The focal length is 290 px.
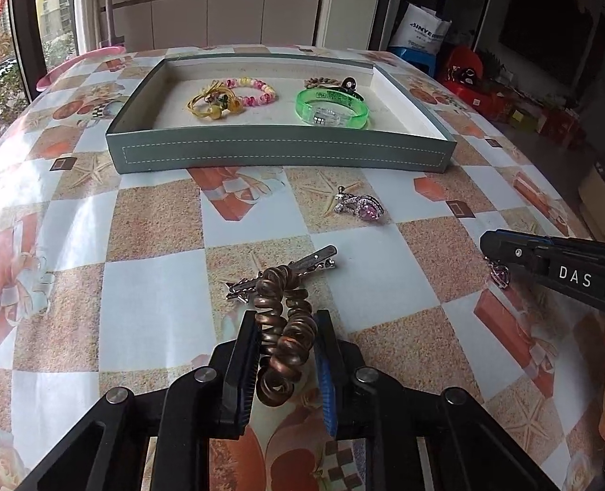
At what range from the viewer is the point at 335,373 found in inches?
3.11

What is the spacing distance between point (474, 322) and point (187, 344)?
16.4 cm

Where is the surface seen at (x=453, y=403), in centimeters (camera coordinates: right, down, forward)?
(4.1, 4.2, 6.3)

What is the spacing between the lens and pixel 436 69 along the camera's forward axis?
1.609m

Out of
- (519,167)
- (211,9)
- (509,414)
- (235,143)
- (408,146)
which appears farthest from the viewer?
(211,9)

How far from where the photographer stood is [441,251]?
7.43 inches

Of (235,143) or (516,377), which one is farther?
(235,143)

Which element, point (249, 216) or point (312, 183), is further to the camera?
point (312, 183)

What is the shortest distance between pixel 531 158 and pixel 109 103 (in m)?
2.578

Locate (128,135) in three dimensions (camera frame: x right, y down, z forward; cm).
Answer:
(-12.1, -7.7, 16.8)

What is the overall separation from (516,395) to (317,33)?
1.721 metres

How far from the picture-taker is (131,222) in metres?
0.166

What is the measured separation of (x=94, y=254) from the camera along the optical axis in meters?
0.146

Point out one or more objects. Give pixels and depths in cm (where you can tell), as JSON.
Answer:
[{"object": "dark clip", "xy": [346, 85], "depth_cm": 30.5}, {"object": "yellow hair tie", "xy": [213, 104]}, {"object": "grey tray", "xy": [284, 156], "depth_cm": 21.2}, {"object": "green bangle", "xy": [332, 109]}, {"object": "bronze spiral hair tie", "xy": [284, 346]}, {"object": "silver alligator clip", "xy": [313, 258], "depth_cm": 15.5}]

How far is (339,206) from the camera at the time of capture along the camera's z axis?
0.193m

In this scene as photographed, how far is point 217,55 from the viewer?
306 millimetres

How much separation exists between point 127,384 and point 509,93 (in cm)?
305.6

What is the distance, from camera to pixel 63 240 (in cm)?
14.6
